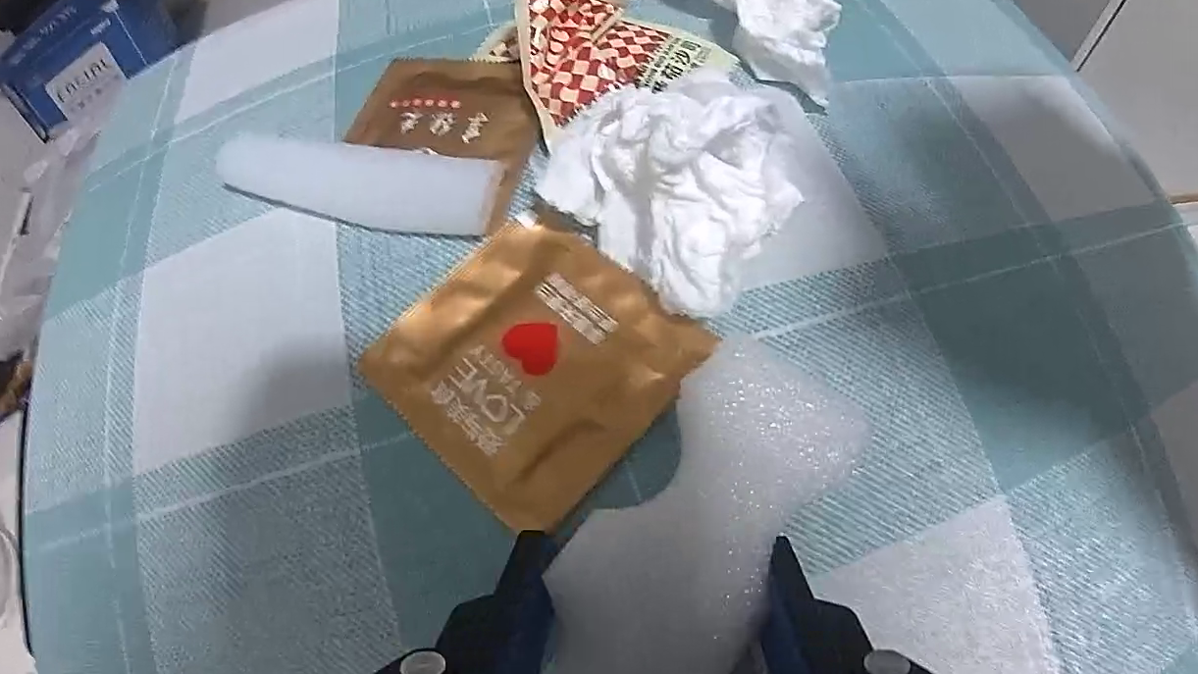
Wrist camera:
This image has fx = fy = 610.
Input: what's the real distance the light blue checked cloth at (x=1067, y=499) to the tan packet at (x=544, y=358)
Give it in mm. Roughly is fine.
Output: 141 millimeters.
Input: Measure the width of the tan packet at (x=544, y=358) from the image. Give it in mm. Roughly is fine.
Output: 62 millimeters.
Input: Camera distance of the light blue checked cloth at (x=1067, y=499)? Give it in mm. Roughly is fine.
Output: 134 millimeters.
